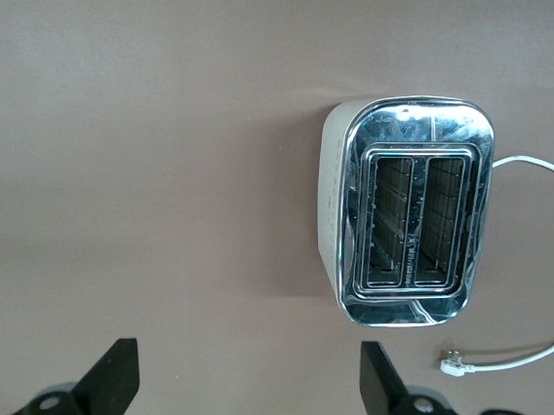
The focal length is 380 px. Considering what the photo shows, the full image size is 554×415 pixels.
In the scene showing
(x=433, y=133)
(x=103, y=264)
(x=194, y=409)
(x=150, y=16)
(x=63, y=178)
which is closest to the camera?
(x=433, y=133)

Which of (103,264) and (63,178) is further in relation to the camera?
(103,264)

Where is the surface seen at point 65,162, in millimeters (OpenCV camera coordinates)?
(-297, -64, 528)

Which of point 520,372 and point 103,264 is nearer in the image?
point 103,264

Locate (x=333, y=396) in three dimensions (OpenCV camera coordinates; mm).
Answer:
(98, 332, 652)

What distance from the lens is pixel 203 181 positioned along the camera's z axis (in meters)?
0.544

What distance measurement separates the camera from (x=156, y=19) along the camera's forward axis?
1.595 ft

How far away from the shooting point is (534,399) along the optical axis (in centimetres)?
67.1

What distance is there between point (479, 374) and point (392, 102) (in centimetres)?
55.0

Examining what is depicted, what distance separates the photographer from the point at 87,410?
11.2 centimetres

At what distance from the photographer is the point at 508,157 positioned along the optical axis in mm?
552

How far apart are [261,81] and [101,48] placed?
213mm

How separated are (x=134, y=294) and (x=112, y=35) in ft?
1.222

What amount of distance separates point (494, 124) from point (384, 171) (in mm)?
262

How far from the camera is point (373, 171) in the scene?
1.209ft

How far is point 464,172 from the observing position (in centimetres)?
37.6

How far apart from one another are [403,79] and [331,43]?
11.1cm

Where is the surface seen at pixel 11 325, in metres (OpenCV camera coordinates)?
(-0.421, 0.188, 0.590)

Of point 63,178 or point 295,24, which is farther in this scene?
point 63,178

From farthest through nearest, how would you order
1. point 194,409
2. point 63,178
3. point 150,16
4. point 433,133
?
point 194,409, point 63,178, point 150,16, point 433,133

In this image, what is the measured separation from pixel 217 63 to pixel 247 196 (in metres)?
0.185

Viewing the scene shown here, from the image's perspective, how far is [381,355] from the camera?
13.6cm

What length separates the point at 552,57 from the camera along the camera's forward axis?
51.9 cm
